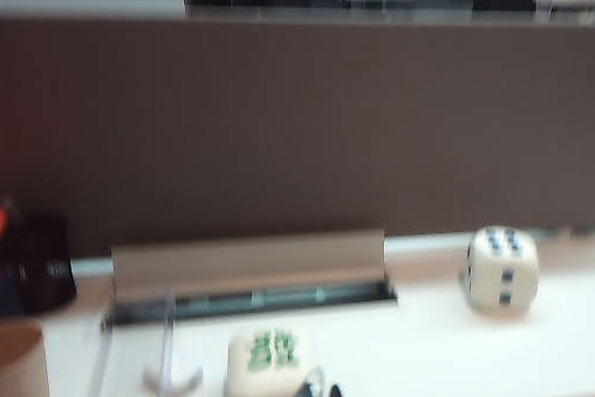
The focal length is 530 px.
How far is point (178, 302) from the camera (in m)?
0.698
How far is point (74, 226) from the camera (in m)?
0.711
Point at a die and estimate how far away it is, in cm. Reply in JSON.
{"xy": [499, 273], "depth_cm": 67.3}
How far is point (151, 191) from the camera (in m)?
0.711
